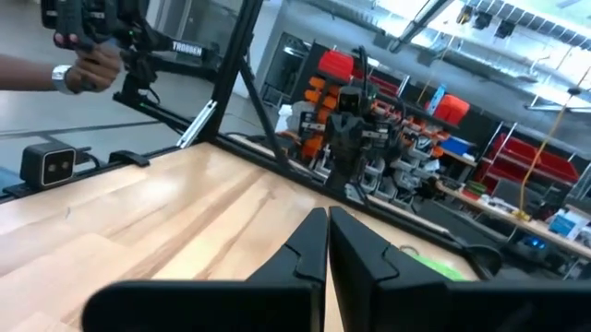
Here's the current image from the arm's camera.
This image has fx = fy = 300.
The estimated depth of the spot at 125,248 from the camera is 0.33 meters.
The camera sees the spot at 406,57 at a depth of 4.28 meters.
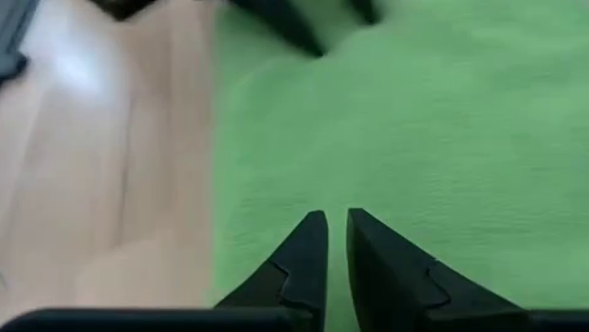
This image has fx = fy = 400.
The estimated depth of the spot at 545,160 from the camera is 0.14 meters.
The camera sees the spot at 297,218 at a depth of 0.15 meters.
